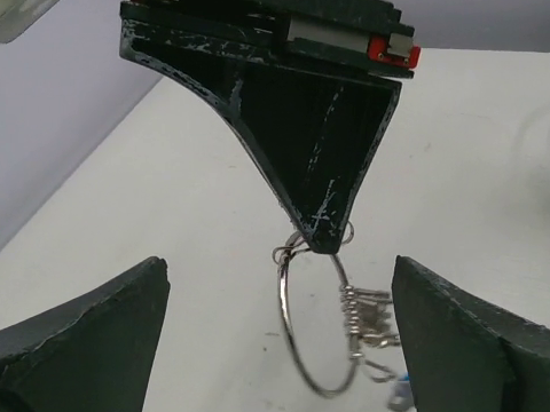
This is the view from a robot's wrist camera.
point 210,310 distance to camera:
49.2 centimeters
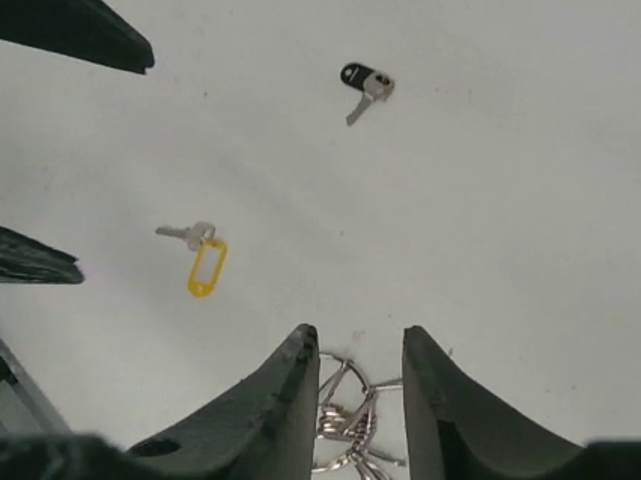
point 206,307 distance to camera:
46.7 centimeters
